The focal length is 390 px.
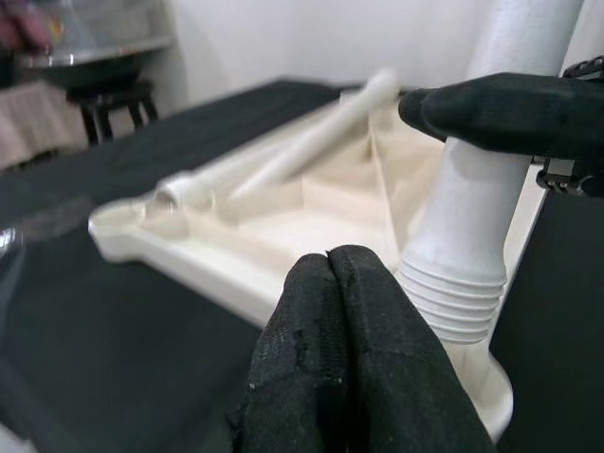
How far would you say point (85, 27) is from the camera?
1090 mm

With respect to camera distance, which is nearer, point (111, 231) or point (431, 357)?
point (431, 357)

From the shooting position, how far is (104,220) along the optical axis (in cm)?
40.6

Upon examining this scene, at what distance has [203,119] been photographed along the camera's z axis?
2.626 ft

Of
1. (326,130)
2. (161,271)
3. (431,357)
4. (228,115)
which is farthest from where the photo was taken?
(228,115)

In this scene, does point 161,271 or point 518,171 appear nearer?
point 518,171

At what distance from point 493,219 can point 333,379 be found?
0.137 m

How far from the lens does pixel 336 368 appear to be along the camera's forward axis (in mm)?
59

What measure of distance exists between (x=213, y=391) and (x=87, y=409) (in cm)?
8.3

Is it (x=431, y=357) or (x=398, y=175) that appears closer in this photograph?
(x=431, y=357)

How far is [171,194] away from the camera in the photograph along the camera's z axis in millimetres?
425

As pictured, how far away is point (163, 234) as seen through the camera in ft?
1.304

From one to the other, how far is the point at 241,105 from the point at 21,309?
612 millimetres

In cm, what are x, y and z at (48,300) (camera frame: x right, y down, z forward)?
(-22.7, 6.7, 35.1)

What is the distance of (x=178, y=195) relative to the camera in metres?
0.422

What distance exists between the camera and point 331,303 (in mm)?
71

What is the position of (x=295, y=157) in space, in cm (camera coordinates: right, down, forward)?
(-0.8, -8.4, 47.4)

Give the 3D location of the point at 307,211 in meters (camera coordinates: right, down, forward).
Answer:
(0.007, -0.016, 0.426)

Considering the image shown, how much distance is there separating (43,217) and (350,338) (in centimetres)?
52.6

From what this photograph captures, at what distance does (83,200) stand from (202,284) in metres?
0.268

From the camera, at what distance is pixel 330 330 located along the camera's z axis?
6.5cm

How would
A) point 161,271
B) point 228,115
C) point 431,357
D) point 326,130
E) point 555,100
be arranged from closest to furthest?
point 431,357, point 555,100, point 161,271, point 326,130, point 228,115

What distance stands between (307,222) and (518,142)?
10.68 inches
